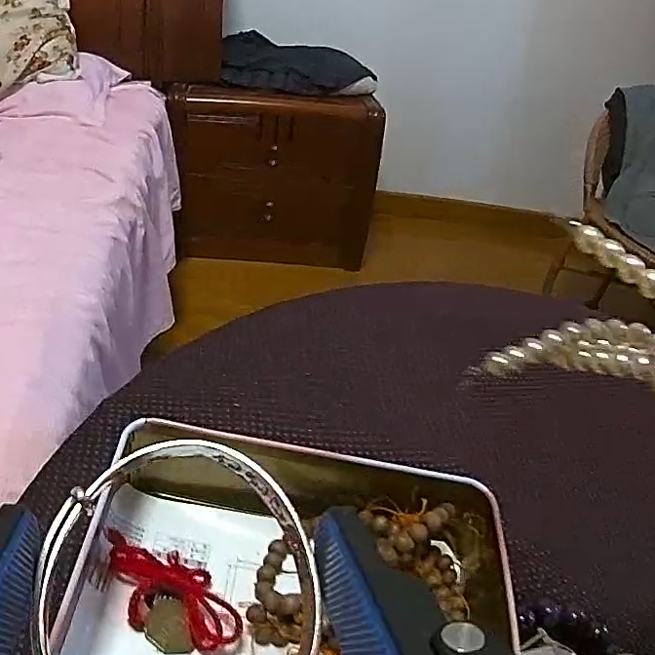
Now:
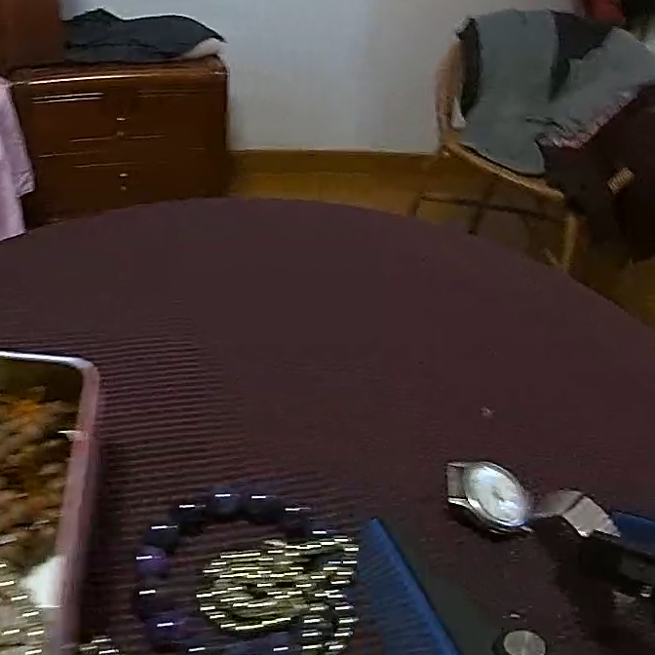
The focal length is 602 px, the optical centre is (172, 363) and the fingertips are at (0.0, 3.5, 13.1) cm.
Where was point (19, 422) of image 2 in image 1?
[399, 533]
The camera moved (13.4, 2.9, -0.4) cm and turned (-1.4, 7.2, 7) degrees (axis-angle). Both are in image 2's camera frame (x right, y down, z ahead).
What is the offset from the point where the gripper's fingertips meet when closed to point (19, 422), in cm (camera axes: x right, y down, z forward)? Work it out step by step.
Match in image 1: (399, 533)
Lens distortion: too large to triangulate
Depth by eye ≈ 23.0 cm
Right of the camera ≈ -6.0 cm
Down from the camera ≈ 2.3 cm
Offset = (right, down, depth) - fingertips = (-6.0, 2.3, 23.0) - (0.0, 3.5, 13.1) = (-6.0, -1.2, 9.9) cm
Is that point where the fingertips would close? no
